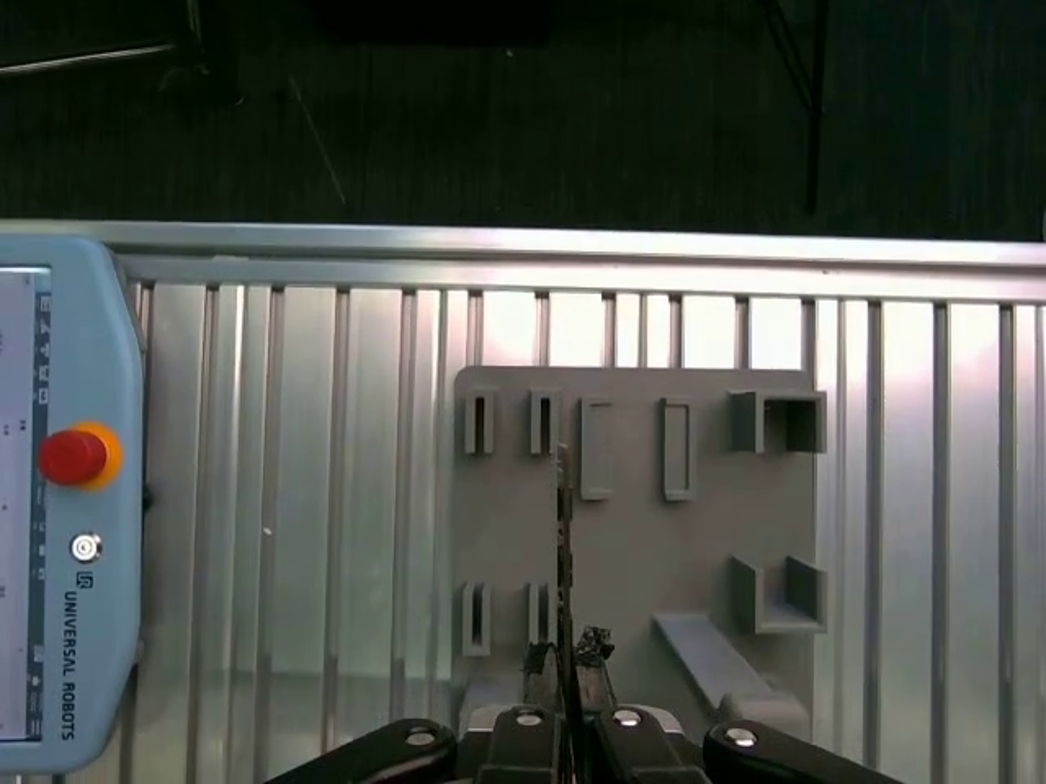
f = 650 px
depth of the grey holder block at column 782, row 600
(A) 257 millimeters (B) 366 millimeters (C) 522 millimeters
(B) 366 millimeters
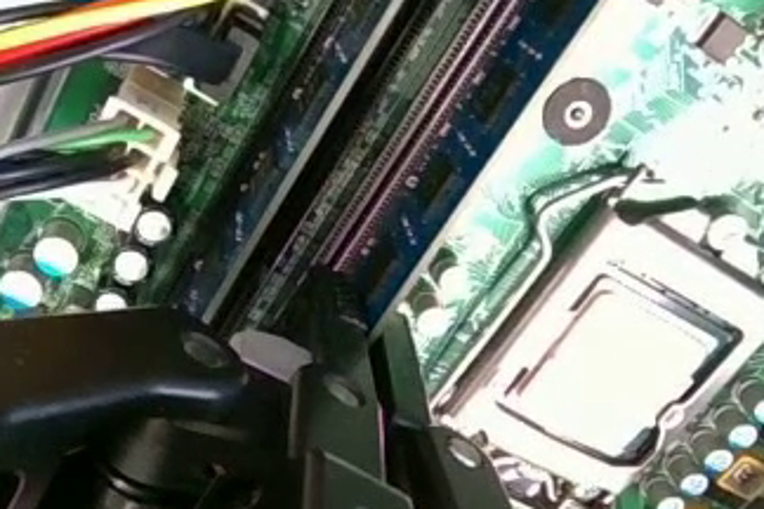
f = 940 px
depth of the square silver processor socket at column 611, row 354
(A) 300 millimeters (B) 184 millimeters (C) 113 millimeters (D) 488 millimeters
(B) 184 millimeters
